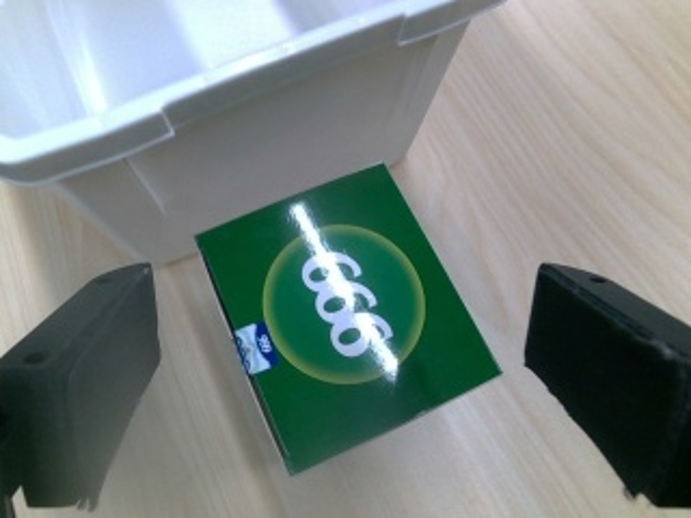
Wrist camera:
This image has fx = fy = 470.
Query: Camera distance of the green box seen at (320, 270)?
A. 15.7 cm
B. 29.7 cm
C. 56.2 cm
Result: A.
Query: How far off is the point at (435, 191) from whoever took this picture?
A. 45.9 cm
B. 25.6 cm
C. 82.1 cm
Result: B.
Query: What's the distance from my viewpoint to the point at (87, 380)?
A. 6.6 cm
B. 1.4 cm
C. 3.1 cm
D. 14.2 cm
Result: A.
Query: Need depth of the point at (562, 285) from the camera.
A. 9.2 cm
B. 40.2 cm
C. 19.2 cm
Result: A.
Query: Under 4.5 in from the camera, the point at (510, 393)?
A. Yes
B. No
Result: B.
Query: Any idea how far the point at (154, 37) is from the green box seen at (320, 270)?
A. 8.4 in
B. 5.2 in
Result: A.
